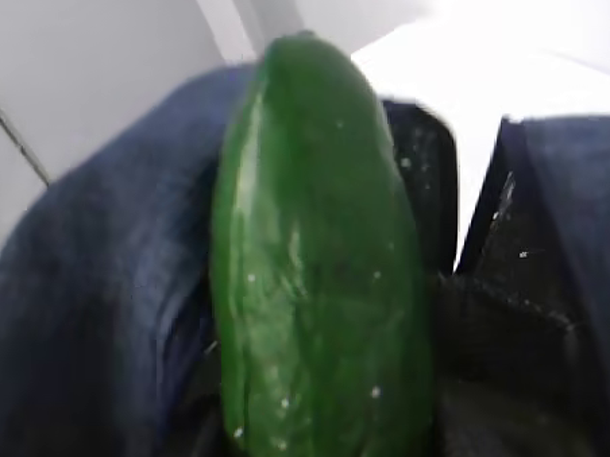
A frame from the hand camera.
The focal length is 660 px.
(1) What is the fingertip distance to the cucumber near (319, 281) (cm)? No need to be exact. Return JSON.
Solution: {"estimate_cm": 4}
